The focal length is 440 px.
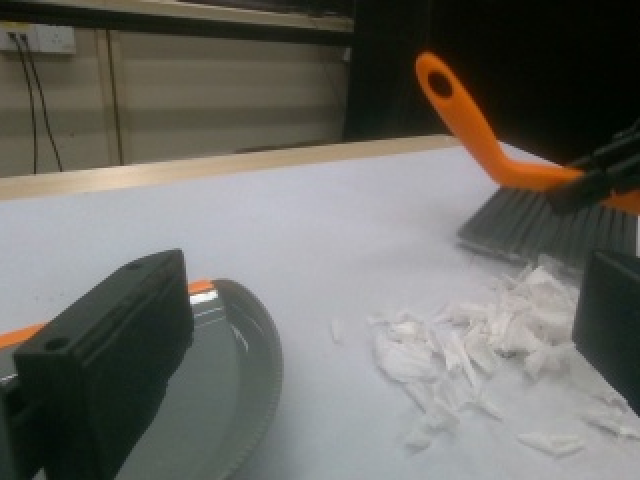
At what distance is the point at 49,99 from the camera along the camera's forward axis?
4.018ft

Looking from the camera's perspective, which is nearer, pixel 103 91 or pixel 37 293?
pixel 37 293

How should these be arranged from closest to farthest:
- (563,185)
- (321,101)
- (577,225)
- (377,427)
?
(377,427)
(563,185)
(577,225)
(321,101)

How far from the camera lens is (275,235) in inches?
13.81

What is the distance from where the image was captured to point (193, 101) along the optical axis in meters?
1.498

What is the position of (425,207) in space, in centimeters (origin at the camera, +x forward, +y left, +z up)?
(43.6, -10.7, 3.3)

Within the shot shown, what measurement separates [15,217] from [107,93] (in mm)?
1159

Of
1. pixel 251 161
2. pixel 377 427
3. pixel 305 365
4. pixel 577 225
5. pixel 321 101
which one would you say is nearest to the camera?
pixel 377 427

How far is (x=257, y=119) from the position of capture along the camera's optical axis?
1673 millimetres

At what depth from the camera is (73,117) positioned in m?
1.288

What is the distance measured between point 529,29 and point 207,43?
3.292 feet

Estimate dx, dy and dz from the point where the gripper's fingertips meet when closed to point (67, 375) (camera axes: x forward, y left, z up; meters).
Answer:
(-0.055, 0.048, -0.010)

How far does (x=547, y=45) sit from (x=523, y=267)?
1.142 metres

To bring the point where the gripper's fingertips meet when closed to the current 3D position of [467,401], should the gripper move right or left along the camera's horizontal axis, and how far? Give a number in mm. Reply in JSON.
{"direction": "right", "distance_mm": 63}

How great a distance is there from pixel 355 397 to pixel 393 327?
62mm

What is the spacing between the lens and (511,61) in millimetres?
1292

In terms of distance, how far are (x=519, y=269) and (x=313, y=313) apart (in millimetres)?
186

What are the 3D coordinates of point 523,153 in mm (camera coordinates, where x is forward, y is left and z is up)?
(663, -318, 136)

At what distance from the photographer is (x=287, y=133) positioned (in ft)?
5.844

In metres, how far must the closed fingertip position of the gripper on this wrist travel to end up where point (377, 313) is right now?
0.173

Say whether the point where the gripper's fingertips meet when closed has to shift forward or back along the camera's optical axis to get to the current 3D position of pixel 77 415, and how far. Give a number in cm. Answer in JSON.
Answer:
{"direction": "back", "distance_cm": 5.3}

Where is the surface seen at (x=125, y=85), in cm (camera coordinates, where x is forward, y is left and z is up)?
(134.9, 59.3, 47.3)

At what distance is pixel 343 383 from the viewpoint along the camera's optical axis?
22.8cm

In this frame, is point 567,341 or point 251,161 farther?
point 251,161

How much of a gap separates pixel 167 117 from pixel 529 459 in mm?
1502

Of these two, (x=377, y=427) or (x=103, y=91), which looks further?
(x=103, y=91)

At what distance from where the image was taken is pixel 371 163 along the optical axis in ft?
1.725
